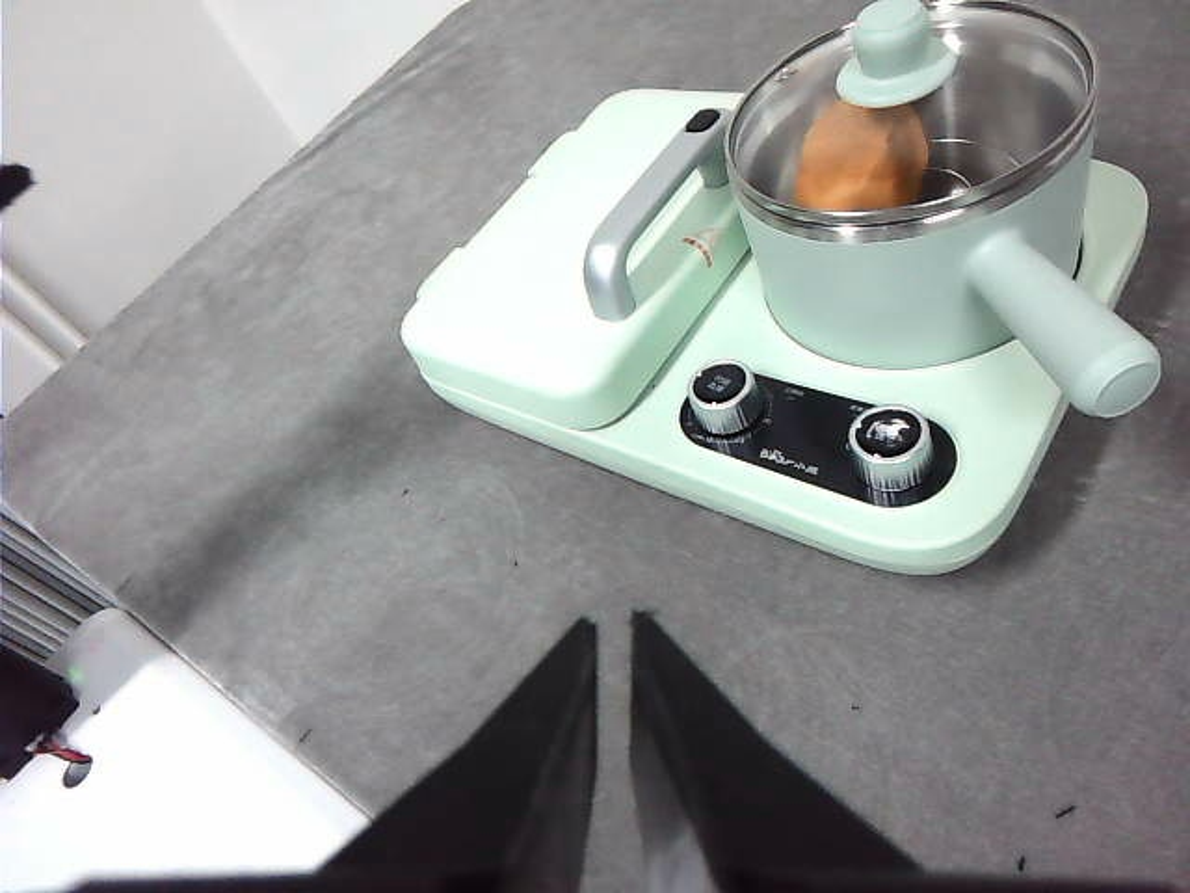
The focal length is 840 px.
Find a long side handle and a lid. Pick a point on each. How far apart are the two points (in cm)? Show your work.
Long side handle: at (696, 147), depth ≈ 44.9 cm
Lid: at (997, 75), depth ≈ 38.2 cm
Gap in the image plane ≈ 13.0 cm
Depth gap = 44.9 − 38.2 = 6.7 cm
Distance = √(gap in the image plane² + depth gap²) = √(13.0² + 6.7²) = 14.6 cm
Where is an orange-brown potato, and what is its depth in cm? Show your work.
Position in the image: (865, 157)
Opposite edges: (802, 153), (926, 160)
Span in the image = √((926 − 802)² + (160 − 153)²) = 124 px
True span ≈ 5.6 cm
Depth = focal length × true span / span in the image = 840 × 5.6 / 124 = 37.9 cm
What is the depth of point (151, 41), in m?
1.346
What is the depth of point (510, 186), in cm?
73.2
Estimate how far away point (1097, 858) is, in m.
0.304
